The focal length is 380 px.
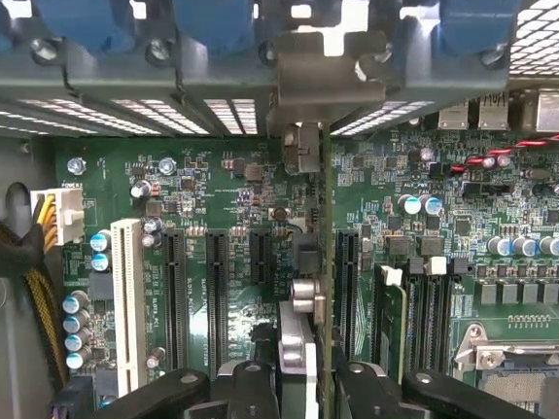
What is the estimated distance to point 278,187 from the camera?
7.07 inches

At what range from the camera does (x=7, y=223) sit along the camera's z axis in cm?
15.4

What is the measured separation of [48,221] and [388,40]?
0.458ft

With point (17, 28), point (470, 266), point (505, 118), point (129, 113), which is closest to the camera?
point (17, 28)

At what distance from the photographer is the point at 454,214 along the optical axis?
0.605 ft

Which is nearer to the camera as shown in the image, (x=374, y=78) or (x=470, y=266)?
(x=374, y=78)

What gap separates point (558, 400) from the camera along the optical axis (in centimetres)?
19.4

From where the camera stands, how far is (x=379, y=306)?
7.13 inches

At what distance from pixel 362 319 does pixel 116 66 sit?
160 millimetres

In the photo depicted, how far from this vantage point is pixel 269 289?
0.604ft

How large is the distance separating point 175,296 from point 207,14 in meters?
0.146

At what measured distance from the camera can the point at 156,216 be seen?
178 millimetres

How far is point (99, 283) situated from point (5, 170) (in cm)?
6.2

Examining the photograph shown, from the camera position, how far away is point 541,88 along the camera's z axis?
0.153m

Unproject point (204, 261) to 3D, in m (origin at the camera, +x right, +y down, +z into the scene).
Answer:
(-0.035, 0.025, 0.181)

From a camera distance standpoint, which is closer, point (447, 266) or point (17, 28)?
point (17, 28)

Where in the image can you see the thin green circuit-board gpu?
(323, 295)

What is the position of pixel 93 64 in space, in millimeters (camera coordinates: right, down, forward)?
(-33, -26, 68)
